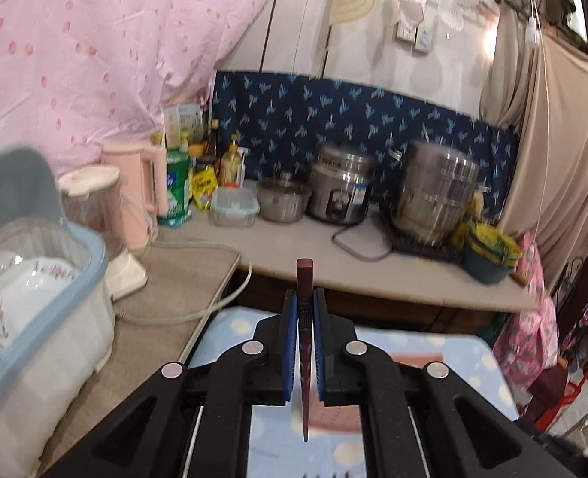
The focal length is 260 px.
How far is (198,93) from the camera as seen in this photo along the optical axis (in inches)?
36.86

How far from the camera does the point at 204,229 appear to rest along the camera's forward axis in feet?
2.48

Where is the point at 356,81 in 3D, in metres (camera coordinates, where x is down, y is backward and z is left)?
(-0.697, -1.001, -0.275)

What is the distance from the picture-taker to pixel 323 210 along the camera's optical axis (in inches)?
35.29

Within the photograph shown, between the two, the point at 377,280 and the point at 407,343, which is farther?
the point at 377,280

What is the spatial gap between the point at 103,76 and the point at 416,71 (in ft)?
3.95

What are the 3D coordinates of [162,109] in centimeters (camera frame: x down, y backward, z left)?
(-46.9, -80.1, 49.1)

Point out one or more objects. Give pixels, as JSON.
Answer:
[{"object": "dark red chopstick", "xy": [305, 357]}]

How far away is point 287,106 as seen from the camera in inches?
39.52

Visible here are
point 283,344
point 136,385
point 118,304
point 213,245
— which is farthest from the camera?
point 213,245

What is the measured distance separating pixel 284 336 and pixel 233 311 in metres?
0.51

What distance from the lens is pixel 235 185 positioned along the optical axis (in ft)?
3.19

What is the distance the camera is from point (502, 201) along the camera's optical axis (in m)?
0.92

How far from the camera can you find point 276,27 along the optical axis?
0.92 m

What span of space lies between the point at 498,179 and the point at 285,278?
103.1 cm

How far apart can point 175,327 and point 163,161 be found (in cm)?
33.9

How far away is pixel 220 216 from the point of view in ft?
2.51

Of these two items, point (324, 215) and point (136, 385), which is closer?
point (136, 385)
